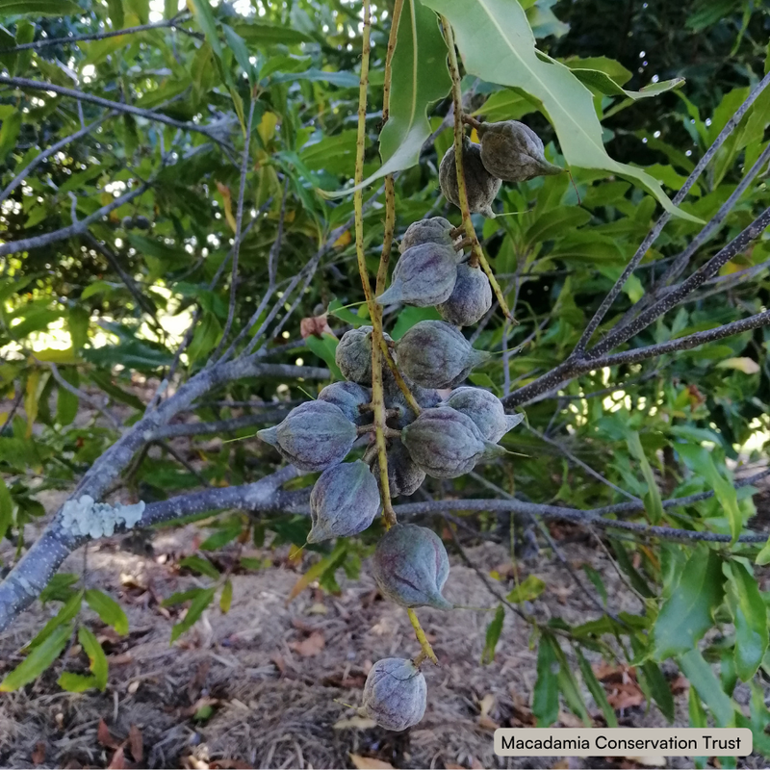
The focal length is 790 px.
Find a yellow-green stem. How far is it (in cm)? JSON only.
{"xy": [461, 172], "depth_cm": 26.6}
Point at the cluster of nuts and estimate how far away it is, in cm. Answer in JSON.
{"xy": [411, 433], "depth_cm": 27.3}
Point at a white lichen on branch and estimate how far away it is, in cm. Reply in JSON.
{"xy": [98, 517], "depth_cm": 42.6}
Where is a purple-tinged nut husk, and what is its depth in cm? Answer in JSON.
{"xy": [447, 443], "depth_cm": 26.4}
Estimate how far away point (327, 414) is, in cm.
27.4
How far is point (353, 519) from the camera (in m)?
0.267
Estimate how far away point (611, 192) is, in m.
0.598
